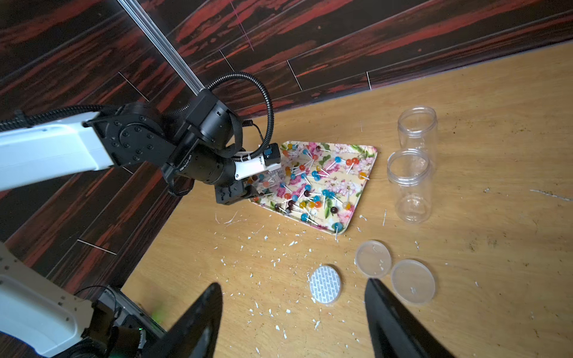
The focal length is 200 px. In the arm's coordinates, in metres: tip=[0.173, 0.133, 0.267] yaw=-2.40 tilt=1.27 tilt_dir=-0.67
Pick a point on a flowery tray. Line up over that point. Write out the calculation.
Flowery tray: pixel (372, 154)
Where the gripper would land: (382, 351)
Error right in the image ≈ 0.076 m (measured parallel to the ground, though from here the point appears left of the landing spot)
Error up in the image ≈ 0.323 m
Image right, in the arm's axes = (cos(yaw), sin(yaw)) = (cos(-2.40), sin(-2.40)) = (-0.737, -0.675)
Image up, in the arm's axes = (-sin(yaw), cos(yaw)) = (0.675, -0.737)
Move = error right × image right + error up × image up = 0.076 × (-0.737, -0.675) + 0.323 × (0.675, -0.737) = (0.162, -0.289) m
Target = tip + move = (0.173, 0.133) + (0.162, -0.289) = (0.335, -0.156) m
Distance to move = √(0.162² + (-0.289)²) = 0.331 m
Lined up to begin with (within 0.02 m)? 0.331 ≥ 0.02, so no
